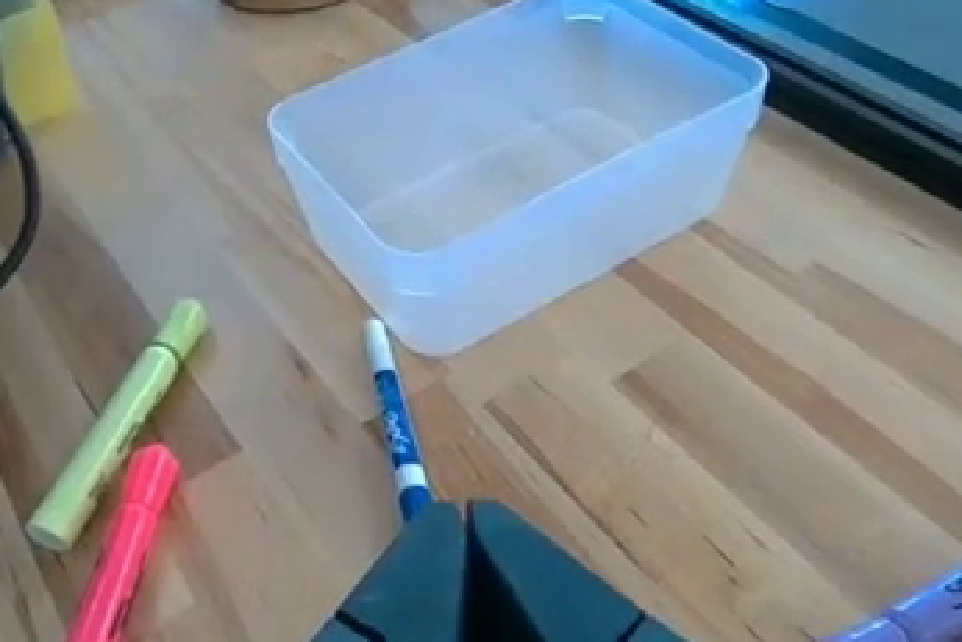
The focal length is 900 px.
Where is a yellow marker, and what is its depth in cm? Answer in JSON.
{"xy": [68, 507], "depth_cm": 33.4}
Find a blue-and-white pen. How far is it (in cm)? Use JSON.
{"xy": [396, 412], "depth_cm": 35.0}
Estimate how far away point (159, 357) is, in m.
0.378
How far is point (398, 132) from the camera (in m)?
0.432
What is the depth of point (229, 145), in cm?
49.8
